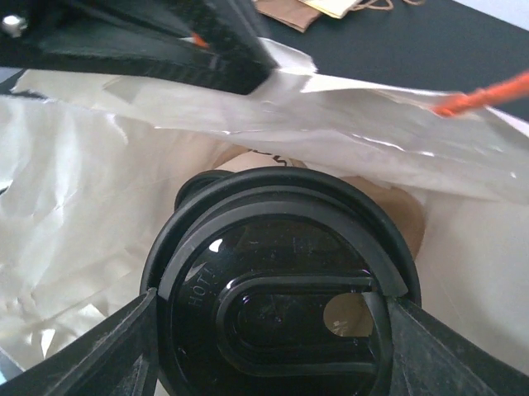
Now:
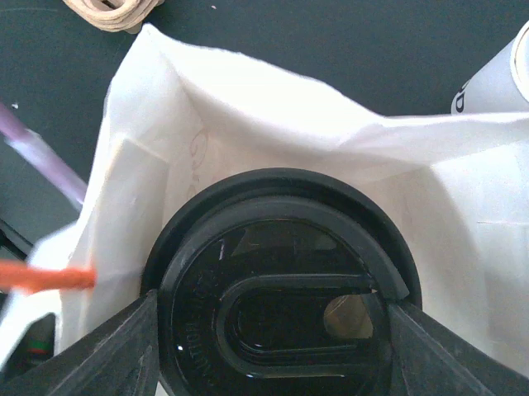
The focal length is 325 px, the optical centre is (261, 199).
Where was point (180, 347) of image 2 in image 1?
moved
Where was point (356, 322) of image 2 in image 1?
moved
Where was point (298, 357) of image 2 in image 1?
moved
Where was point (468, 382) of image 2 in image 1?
on the gripper
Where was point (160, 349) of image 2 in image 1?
on the gripper
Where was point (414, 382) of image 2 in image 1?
on the gripper
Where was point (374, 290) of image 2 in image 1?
on the gripper
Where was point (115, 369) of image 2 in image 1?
on the gripper
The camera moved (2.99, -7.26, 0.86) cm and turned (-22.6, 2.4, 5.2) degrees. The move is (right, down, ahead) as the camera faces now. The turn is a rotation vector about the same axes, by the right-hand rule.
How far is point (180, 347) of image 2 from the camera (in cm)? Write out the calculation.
Match in image 1: it moved, so can't triangulate
Depth ≈ 9.2 cm
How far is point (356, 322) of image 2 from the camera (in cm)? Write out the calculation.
Match in image 1: it moved, so can't triangulate
Depth ≈ 9.4 cm
